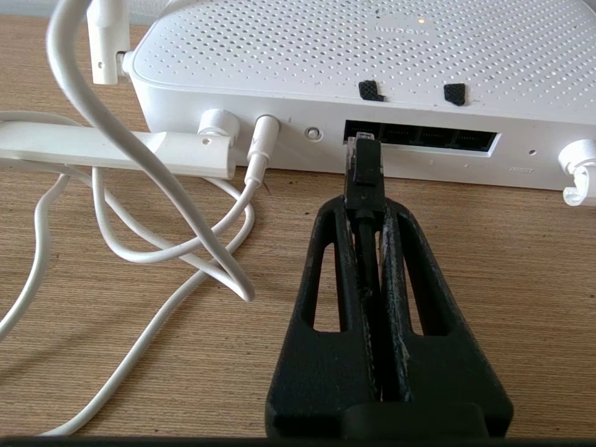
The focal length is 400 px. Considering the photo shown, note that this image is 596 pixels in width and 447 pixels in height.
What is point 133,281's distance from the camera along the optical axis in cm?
14.0

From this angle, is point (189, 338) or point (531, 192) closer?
point (189, 338)

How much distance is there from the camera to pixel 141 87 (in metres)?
0.152

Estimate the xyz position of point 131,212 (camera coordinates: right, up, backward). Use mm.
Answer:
(-62, 4, -159)

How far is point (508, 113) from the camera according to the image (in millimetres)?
140

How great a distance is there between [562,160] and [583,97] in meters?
0.024

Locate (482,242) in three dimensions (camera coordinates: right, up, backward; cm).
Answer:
(7.0, -0.7, -15.0)

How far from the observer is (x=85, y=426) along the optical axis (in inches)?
4.42

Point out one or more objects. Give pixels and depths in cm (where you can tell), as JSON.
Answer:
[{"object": "ethernet cable", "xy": [363, 164]}, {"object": "thin white cord", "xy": [117, 248]}, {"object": "router", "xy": [402, 63], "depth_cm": 15.7}]

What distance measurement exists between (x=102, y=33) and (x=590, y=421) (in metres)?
0.219

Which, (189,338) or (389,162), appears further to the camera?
(389,162)

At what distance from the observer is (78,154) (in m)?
0.141

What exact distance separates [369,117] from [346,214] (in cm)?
5.1

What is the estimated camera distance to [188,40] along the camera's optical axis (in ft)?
0.540

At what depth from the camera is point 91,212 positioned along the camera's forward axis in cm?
15.8

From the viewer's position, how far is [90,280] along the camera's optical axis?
140 mm

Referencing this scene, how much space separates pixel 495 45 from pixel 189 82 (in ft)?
0.412
